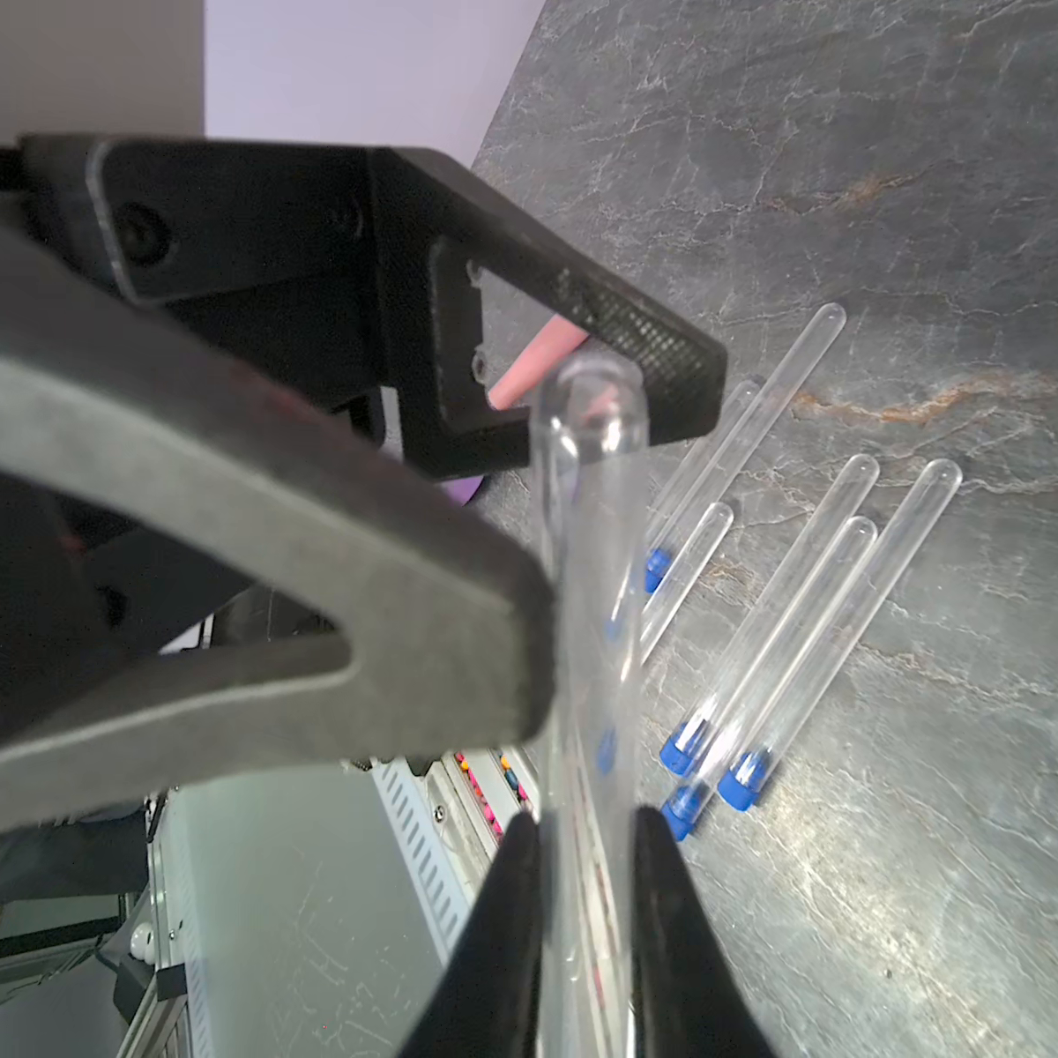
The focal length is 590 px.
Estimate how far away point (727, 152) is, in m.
0.35
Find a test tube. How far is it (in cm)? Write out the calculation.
Position in the image: (794, 699)
Edges: (727, 801), (949, 461)
Apparent size = √((949 − 727)² + (801 − 461)²) = 406 px
True size ≈ 16.0 cm
Depth = focal length × true size ÷ apparent size = 590 × 16.0 ÷ 406 = 23.3 cm
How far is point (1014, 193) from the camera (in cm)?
24.2
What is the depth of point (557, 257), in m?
0.10
